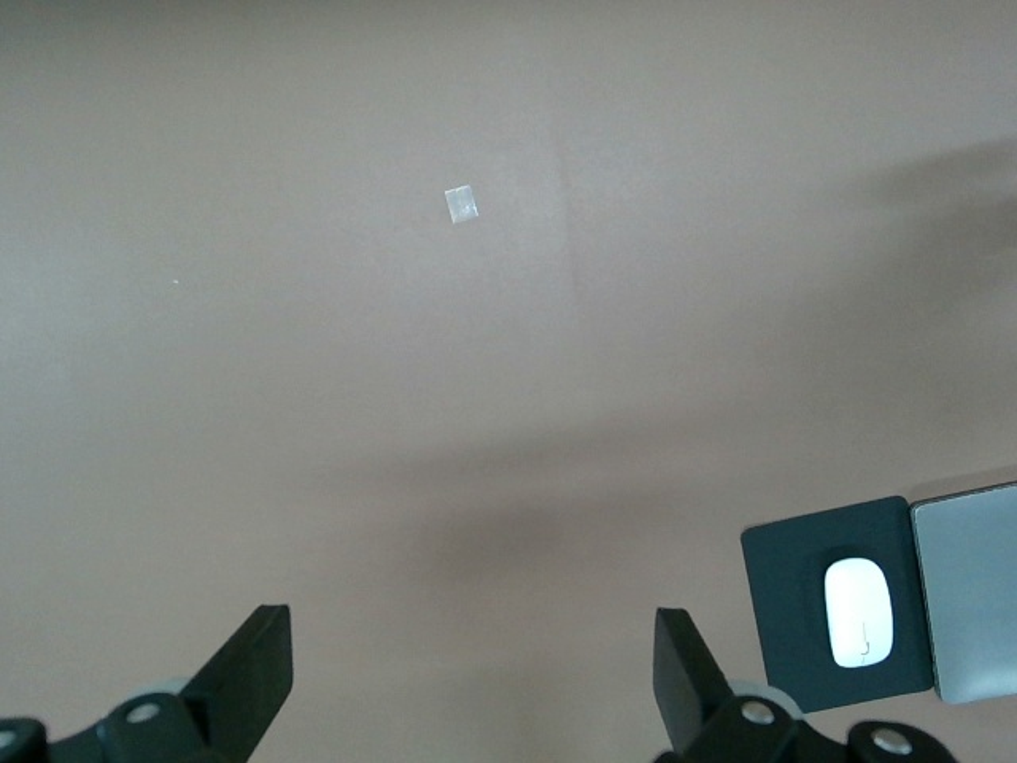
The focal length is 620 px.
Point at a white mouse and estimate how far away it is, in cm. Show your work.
Pixel: (857, 611)
Endpoints: (826, 616), (891, 608)
Apparent size = √((891 − 826)² + (616 − 608)²) = 65 px
Physical size ≈ 6.2 cm
Depth = focal length × physical size ÷ apparent size = 620 × 6.2 ÷ 65 = 59.1 cm
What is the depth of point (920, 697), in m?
0.62
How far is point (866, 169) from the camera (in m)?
0.55
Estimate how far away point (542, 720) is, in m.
0.63
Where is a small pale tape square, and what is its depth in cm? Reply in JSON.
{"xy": [463, 205], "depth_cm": 56.1}
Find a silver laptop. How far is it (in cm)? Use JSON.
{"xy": [973, 593], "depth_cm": 59.2}
